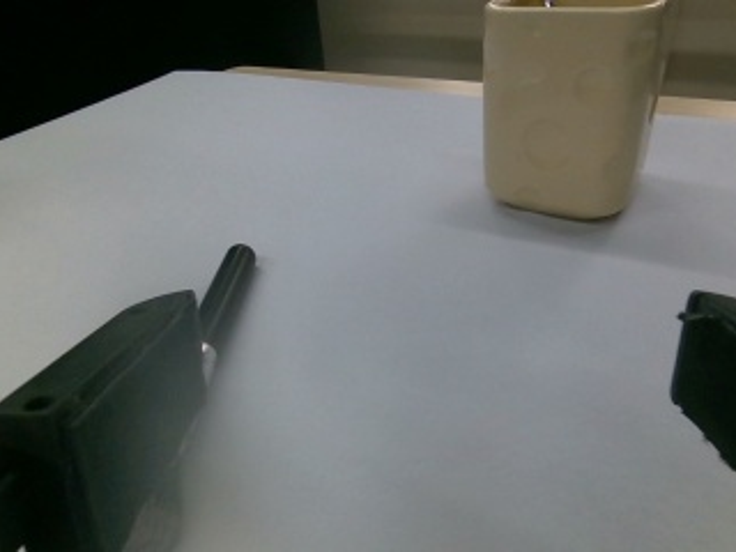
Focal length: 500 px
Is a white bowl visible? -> No
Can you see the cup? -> Yes
